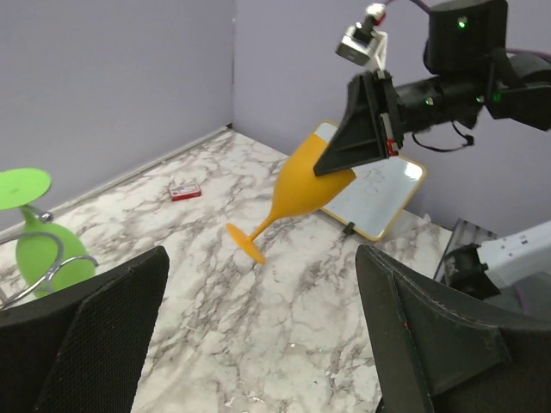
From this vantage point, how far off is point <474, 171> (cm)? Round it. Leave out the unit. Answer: 77
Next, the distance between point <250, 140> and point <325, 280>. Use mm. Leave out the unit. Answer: 547
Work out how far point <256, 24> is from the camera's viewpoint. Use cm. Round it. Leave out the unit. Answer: 90
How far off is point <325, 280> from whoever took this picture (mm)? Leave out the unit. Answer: 658
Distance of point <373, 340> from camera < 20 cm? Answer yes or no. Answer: yes
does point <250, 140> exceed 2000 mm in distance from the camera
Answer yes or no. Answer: no
